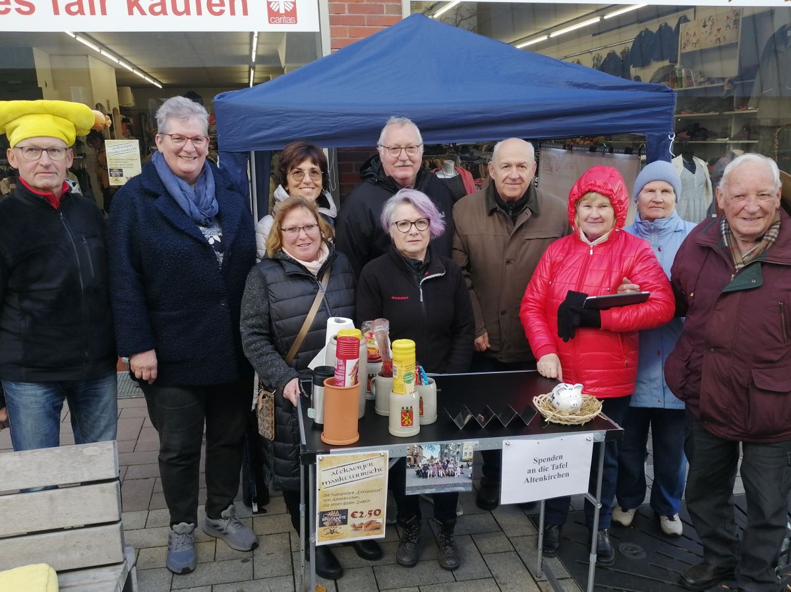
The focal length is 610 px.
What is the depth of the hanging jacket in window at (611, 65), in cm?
543.8
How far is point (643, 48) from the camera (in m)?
5.45
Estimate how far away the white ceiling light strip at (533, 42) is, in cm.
528.5
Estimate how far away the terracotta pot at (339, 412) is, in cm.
212.3
